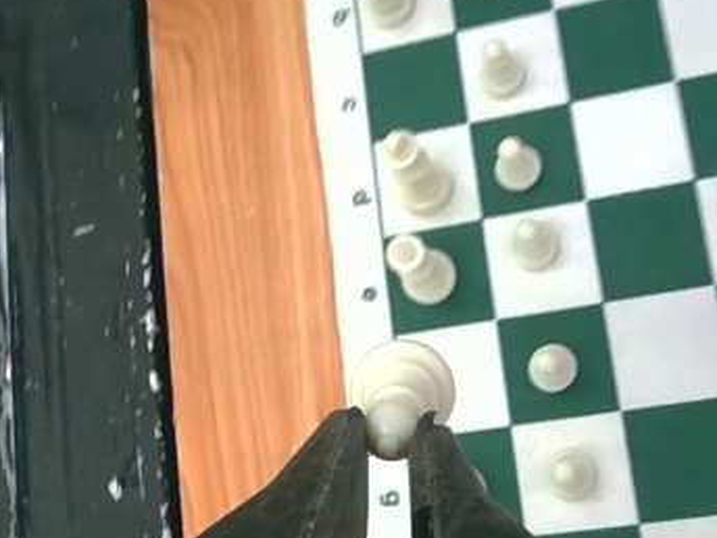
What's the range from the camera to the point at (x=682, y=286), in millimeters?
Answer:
292mm.
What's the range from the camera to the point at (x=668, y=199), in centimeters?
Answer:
30.1cm.
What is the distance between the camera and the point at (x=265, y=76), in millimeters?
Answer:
363mm.
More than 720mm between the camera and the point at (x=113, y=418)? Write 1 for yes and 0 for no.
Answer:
0
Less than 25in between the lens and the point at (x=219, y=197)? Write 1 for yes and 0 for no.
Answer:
1
